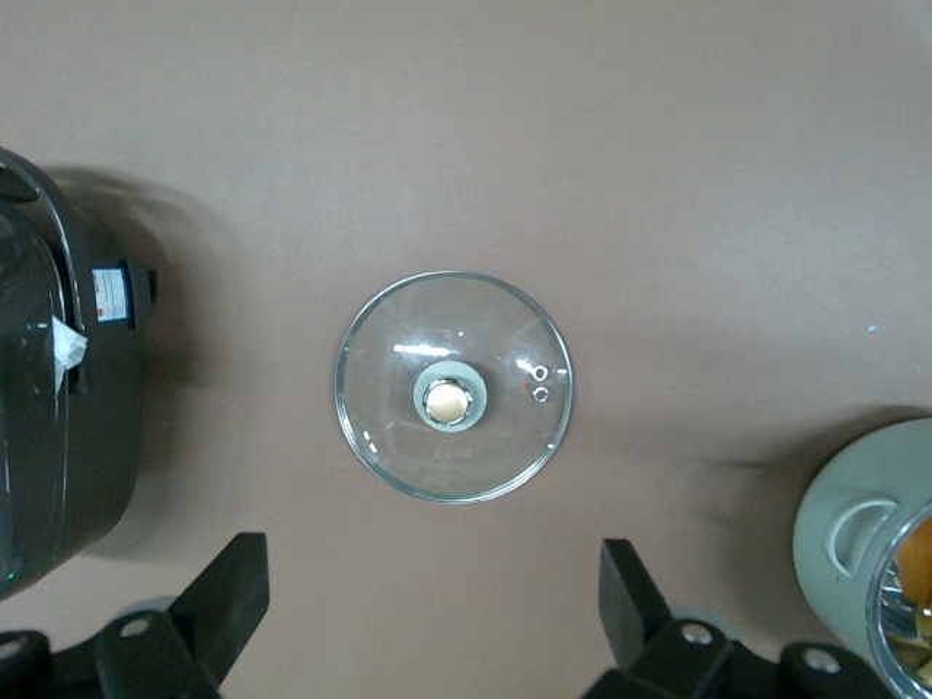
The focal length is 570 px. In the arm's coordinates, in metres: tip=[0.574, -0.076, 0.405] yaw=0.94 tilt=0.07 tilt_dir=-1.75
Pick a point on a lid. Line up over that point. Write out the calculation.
Lid: at (455, 374)
Going straight down, the gripper lands at: (485, 370)
Gap right in the picture ≈ -0.029 m
Gap up in the picture ≈ 0.000 m
Picture right, in the arm's axes = (cos(yaw), sin(yaw)) = (cos(0.94), sin(0.94)) = (0.590, 0.808)
Picture up, in the arm's axes = (-sin(yaw), cos(yaw)) = (-0.808, 0.590)
Move = gap right × picture right + gap up × picture up = -0.029 × (0.590, 0.808) + 0.000 × (-0.808, 0.590) = (-0.017, -0.023) m
New position = tip + move = (0.574, -0.076) + (-0.017, -0.023) = (0.557, -0.099) m
Length of the move = √((-0.017)² + (-0.023)²) = 0.029 m
Already lined up (within 0.02 m)? 0.029 ≥ 0.02, so no
